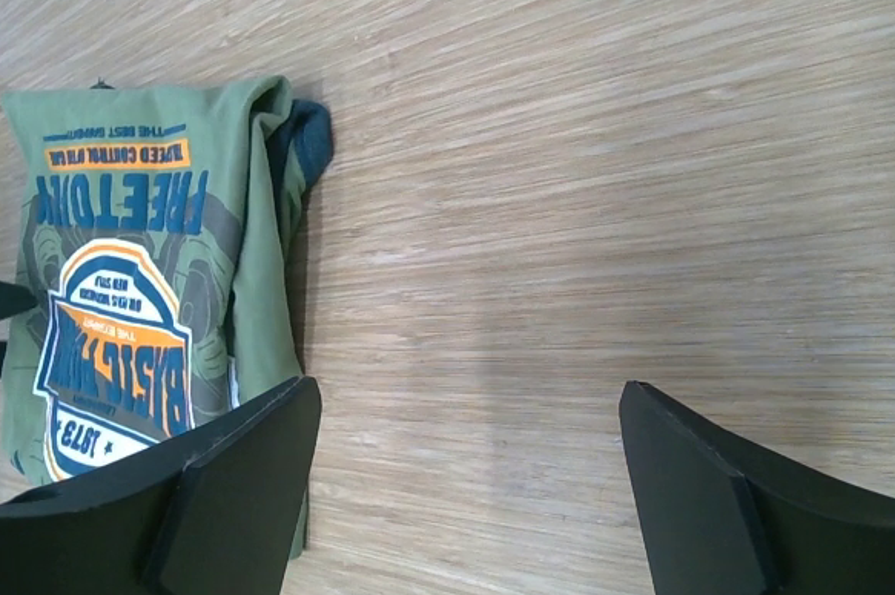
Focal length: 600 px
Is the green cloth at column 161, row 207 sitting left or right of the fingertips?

left

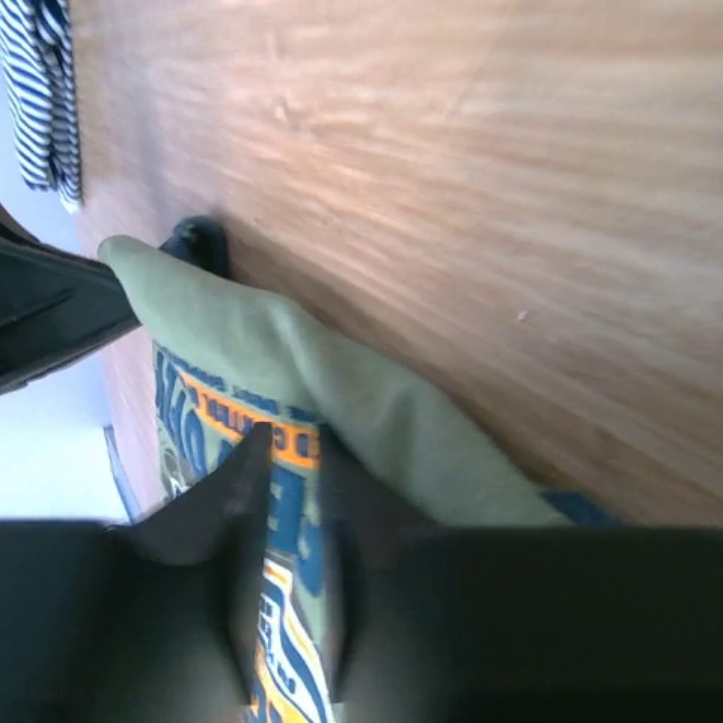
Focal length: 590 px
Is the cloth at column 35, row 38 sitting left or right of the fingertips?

left

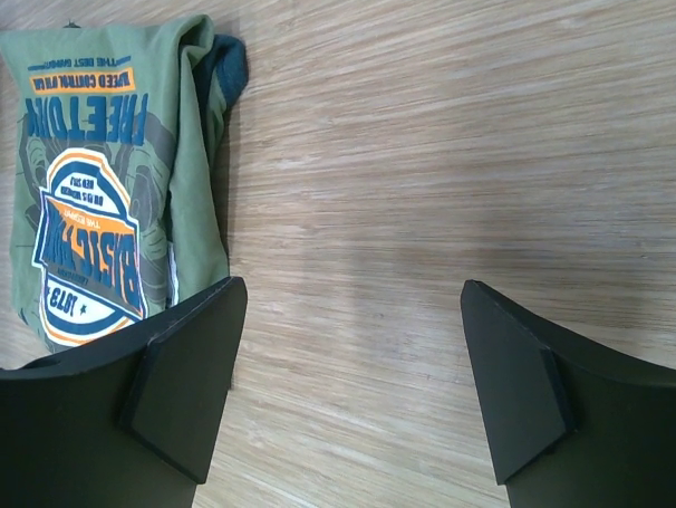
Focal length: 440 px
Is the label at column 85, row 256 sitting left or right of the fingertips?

left

